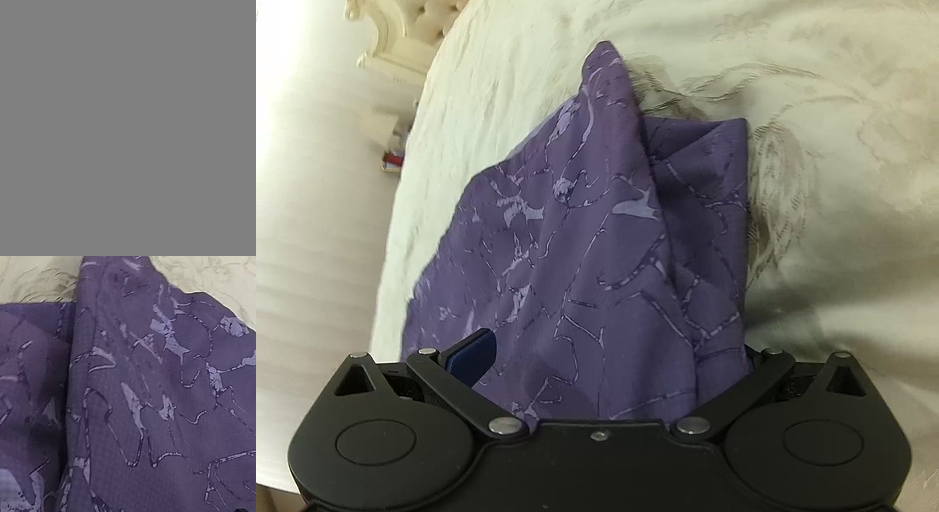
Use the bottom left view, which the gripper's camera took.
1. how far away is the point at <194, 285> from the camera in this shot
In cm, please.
26.3 cm
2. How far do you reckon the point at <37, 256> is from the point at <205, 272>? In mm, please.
177 mm
